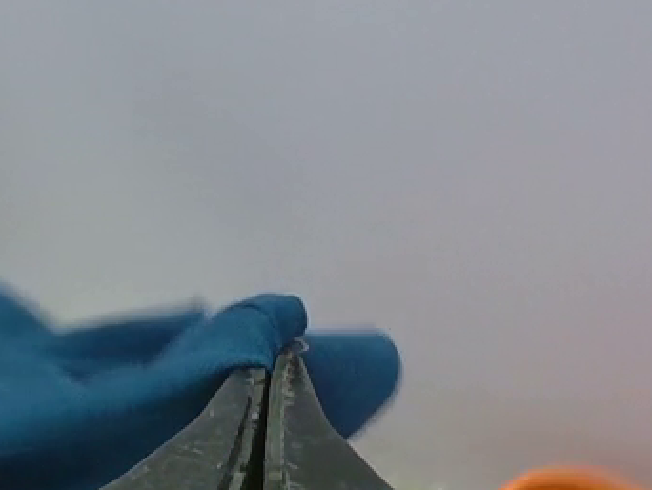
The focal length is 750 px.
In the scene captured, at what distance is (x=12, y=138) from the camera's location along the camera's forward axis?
0.806 m

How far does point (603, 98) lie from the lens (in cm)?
47.6

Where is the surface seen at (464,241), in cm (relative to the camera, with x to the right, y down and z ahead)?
(10.7, -0.2, 58.9)

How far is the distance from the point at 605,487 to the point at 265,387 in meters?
0.544

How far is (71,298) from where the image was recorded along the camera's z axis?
3.043ft

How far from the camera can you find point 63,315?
963 millimetres

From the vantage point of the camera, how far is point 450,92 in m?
0.525

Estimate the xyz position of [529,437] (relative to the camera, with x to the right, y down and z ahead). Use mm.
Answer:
(182, 173, 672)

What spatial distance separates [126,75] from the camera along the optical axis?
669 millimetres

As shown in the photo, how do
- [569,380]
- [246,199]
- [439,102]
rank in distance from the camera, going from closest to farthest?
[439,102] < [569,380] < [246,199]

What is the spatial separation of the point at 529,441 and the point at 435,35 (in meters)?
0.375

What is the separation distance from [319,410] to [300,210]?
55.0 centimetres

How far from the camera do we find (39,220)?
34.23 inches

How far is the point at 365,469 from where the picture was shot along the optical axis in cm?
8.8

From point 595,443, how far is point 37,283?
0.691 m

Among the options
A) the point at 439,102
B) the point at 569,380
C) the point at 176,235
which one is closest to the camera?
the point at 439,102

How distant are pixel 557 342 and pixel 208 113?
345 millimetres

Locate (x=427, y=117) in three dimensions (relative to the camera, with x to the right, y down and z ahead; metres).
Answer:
(0.072, -0.091, 0.544)

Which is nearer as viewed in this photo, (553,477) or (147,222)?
(553,477)

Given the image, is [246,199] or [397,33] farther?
[246,199]

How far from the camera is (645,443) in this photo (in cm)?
61.1

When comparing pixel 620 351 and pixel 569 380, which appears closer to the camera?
pixel 620 351

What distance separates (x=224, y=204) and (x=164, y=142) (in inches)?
3.12
